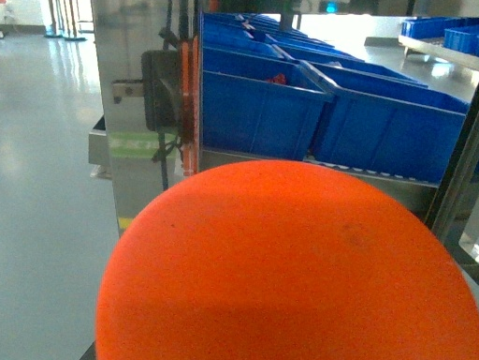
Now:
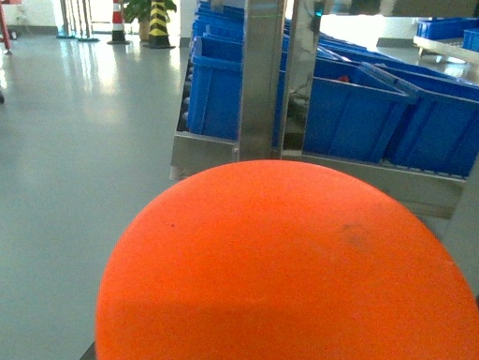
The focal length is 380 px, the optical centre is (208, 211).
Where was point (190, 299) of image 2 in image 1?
moved
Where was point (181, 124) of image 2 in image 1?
[101, 122]
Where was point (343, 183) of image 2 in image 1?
on the gripper
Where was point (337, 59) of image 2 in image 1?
[281, 57]
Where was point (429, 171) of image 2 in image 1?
[358, 169]
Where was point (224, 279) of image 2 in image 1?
moved
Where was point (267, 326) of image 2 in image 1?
moved
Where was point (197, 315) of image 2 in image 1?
moved
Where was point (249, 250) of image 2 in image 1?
moved
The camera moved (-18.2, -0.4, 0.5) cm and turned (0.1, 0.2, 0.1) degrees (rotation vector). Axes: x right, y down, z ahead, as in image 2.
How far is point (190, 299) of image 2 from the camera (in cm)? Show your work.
Match in image 1: it moved, so can't triangulate
Estimated depth ~ 6.7 cm
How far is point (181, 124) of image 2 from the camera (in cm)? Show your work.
Match in image 1: (101, 122)
Lens distortion: small
With the camera's turn undone = (101, 122) rotated by (-0.1, -0.2, -0.1) degrees = (99, 123)
Shift in x = 99 - 181 = -82 px
Pixels from centre = 99 - 208 = -109 px
Depth = (focal length * move right - pixels from centre * move ahead) / shift = (380 * (-18.2) - (-109) * 0.5) / (-82) = (-6916 - (-54.5)) / (-82) = -6861.5 / (-82) = 83.7 cm
